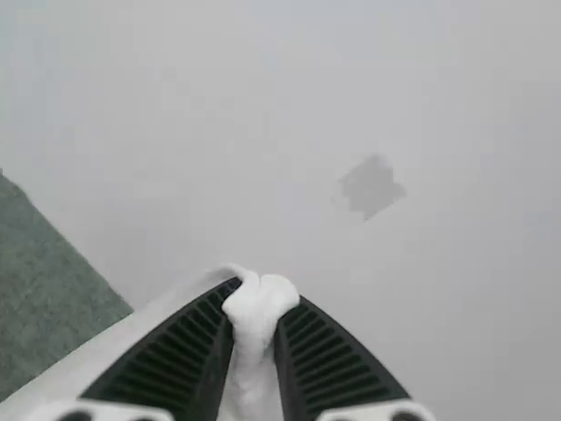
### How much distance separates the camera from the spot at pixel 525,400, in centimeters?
50.9 cm

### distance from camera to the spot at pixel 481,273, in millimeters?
480 mm

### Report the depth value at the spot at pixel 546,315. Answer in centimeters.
48.3 cm

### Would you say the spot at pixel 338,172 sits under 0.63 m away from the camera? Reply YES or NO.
YES

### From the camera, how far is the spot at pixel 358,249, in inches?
19.6 in

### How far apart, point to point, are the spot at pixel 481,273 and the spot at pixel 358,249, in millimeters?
145 mm

